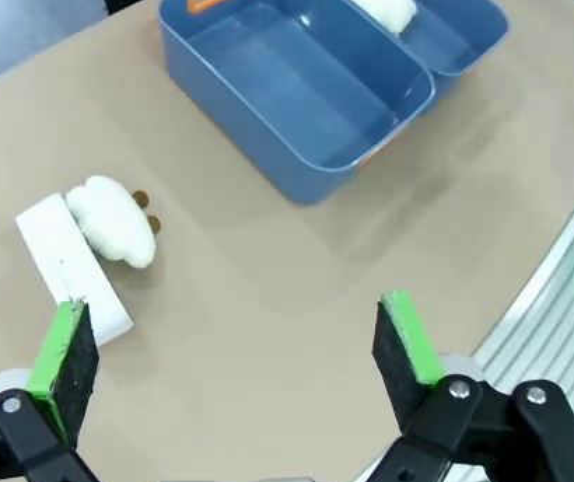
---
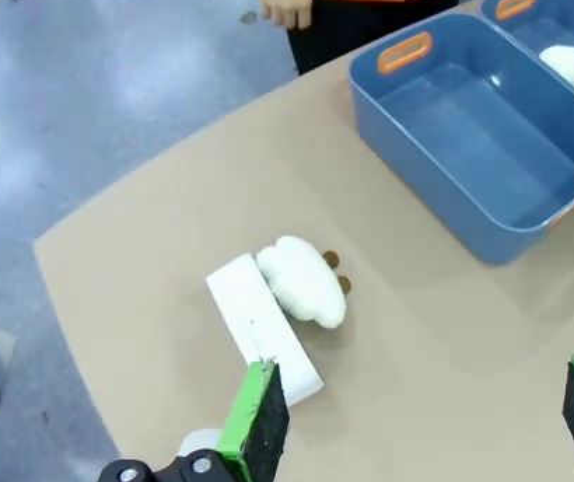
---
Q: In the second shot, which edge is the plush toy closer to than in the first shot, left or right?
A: Right
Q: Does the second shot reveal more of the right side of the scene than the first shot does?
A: No
